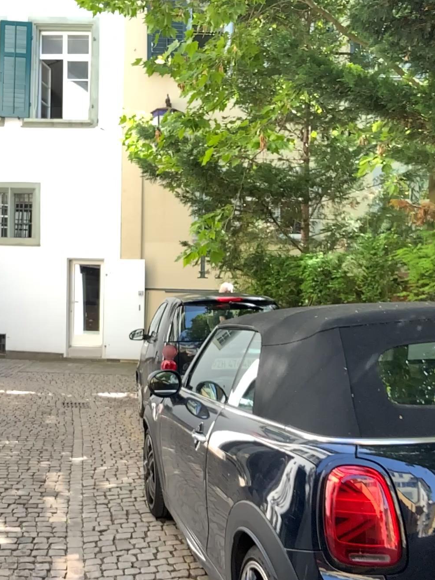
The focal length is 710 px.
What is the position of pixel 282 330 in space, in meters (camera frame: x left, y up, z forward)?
(-0.25, -0.16, 2.73)

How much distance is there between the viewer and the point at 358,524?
79.2 inches

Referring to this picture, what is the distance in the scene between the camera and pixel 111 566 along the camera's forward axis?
12.3ft

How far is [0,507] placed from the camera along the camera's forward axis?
15.4ft

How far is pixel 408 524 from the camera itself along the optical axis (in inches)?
79.0

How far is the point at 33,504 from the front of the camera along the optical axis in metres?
4.82

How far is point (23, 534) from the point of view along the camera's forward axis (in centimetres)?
421

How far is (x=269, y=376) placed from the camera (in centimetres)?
264

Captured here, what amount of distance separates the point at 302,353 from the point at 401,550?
81 cm

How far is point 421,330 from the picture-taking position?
2553mm

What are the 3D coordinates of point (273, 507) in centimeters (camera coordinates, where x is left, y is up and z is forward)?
(-17, -68, 217)

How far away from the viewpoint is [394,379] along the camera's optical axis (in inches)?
91.7

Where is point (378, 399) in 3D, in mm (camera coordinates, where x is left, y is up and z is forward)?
(-516, -352, 2271)
